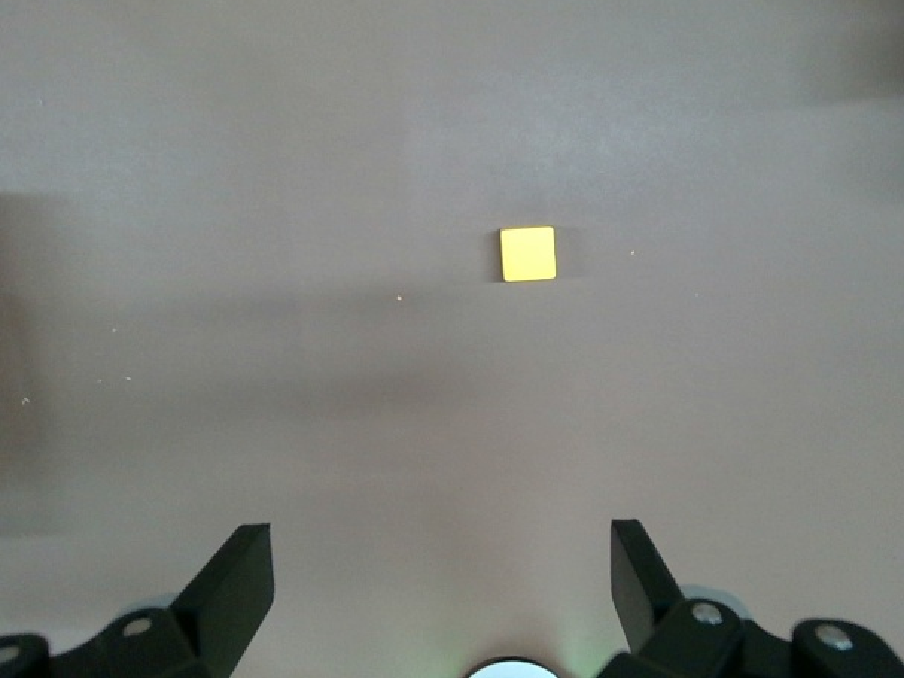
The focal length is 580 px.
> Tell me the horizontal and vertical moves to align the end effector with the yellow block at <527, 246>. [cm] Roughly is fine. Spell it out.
right by six centimetres and up by nine centimetres
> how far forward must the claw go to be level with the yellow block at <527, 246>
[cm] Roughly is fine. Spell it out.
forty centimetres
